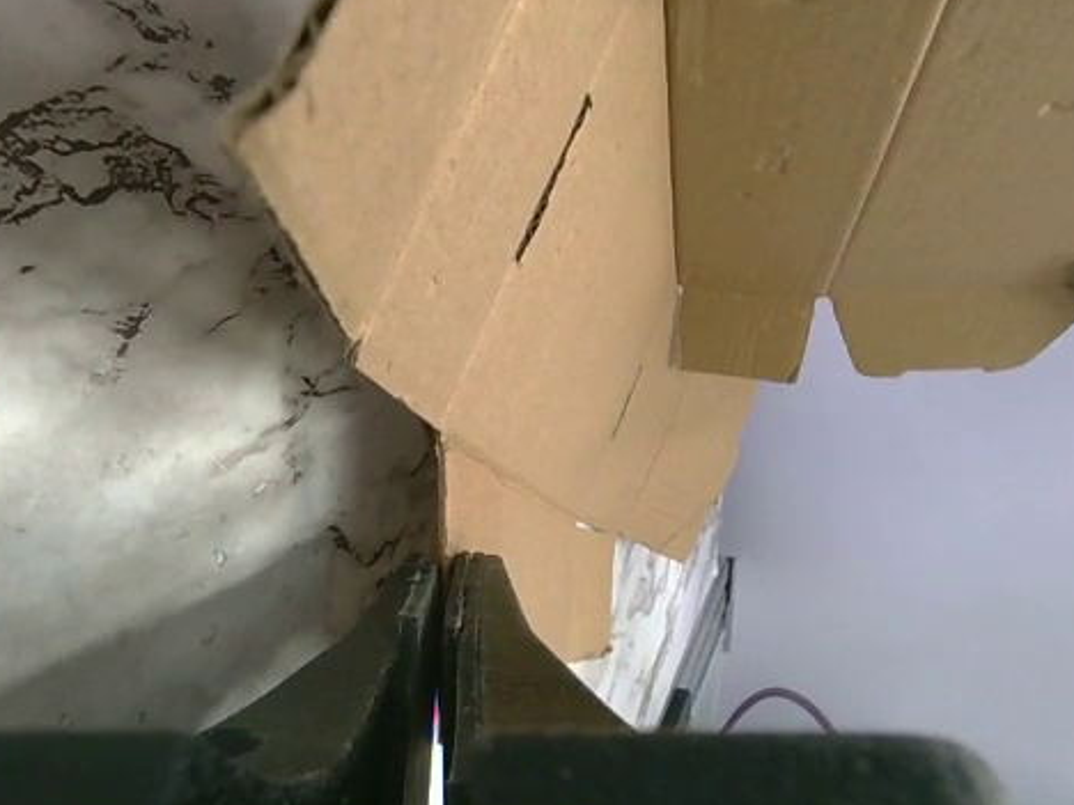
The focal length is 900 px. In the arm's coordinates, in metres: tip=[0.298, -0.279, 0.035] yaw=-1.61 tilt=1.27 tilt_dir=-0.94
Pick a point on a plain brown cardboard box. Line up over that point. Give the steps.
Plain brown cardboard box: pixel (939, 104)
Where the gripper would land: (324, 555)
Error right in the picture ~ 0.098 m
Error up in the picture ~ 0.082 m
Picture right, in the arm's axes = (cos(yaw), sin(yaw)) = (cos(-1.61), sin(-1.61)) = (-0.039, -0.999)
Picture up, in the arm's axes = (-sin(yaw), cos(yaw)) = (0.999, -0.039)
Move = error right * picture right + error up * picture up = 0.098 * (-0.039, -0.999) + 0.082 * (0.999, -0.039) = (0.078, -0.101) m
Goal = tip + move = (0.298, -0.279) + (0.078, -0.101) = (0.376, -0.380) m
Distance to move = sqrt(0.078**2 + (-0.101)**2) = 0.128 m
Already lined up (within 0.02 m)? 0.128 >= 0.02, so no
